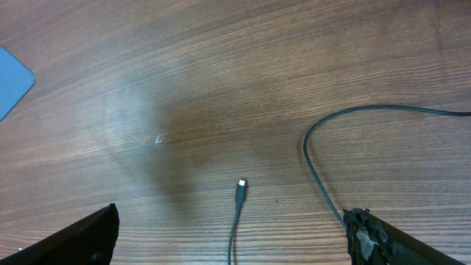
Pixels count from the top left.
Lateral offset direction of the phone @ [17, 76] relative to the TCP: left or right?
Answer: Left.
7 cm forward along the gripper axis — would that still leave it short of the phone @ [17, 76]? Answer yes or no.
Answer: Yes.
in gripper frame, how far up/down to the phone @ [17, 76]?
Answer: 3.4 cm up.
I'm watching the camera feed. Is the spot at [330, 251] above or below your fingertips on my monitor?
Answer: Below.
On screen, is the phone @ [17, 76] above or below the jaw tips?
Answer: Above.
